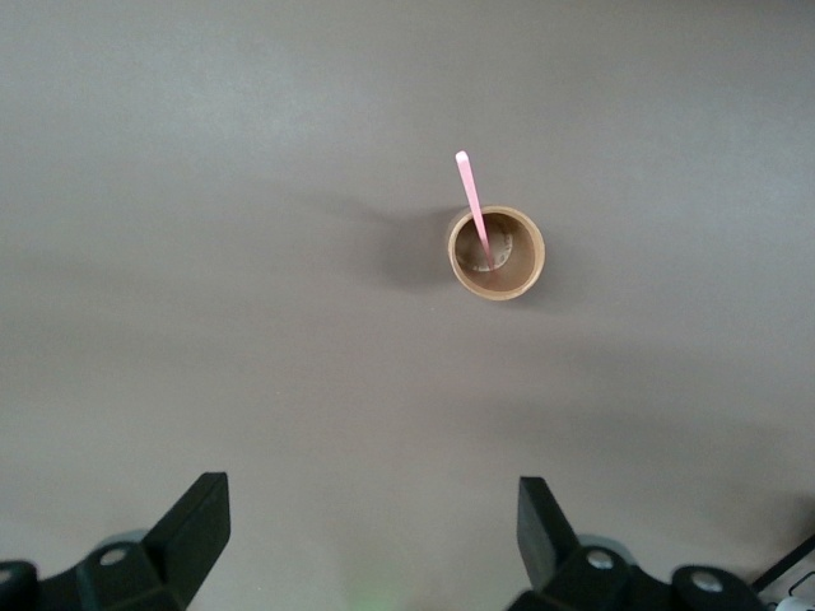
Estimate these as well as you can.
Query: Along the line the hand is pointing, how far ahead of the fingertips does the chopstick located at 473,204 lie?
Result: 23.9 cm
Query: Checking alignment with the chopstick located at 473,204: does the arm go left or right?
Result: right
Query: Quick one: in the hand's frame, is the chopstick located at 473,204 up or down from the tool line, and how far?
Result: up: 11.4 cm
